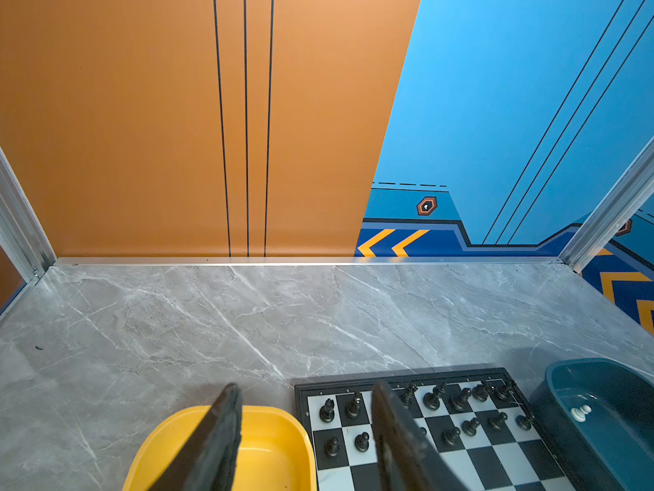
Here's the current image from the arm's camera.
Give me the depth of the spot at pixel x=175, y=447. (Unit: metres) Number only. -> 0.278
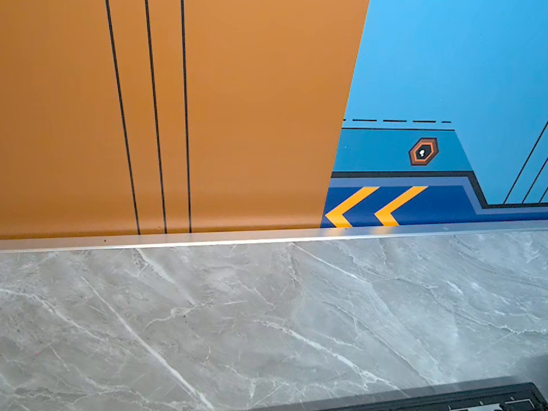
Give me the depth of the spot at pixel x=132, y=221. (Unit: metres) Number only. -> 0.545
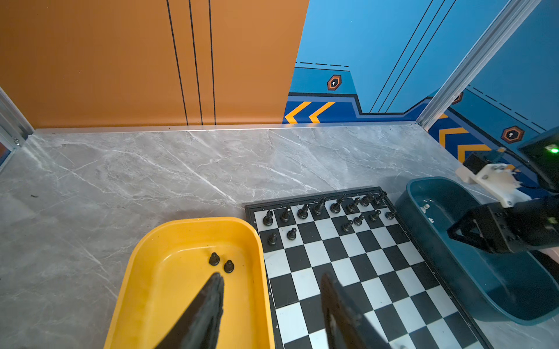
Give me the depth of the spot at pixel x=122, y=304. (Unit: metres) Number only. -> 0.210
